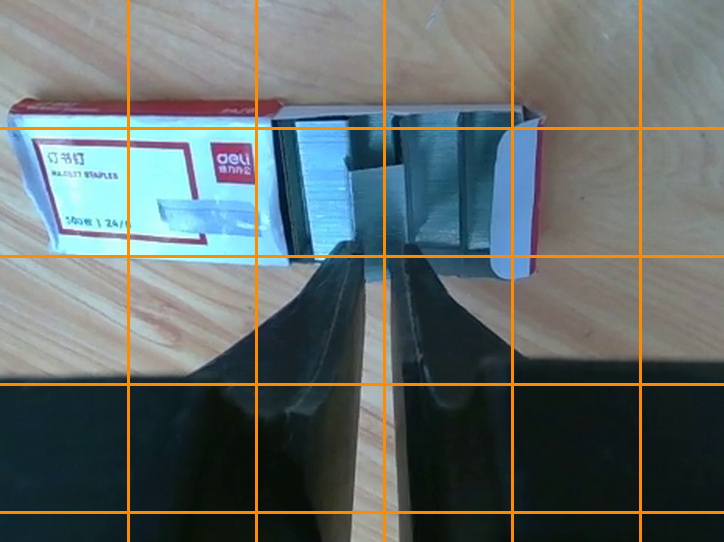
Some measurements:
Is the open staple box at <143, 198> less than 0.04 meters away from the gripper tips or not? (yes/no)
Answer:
no
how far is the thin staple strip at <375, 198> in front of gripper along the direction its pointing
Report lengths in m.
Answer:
~0.010 meters
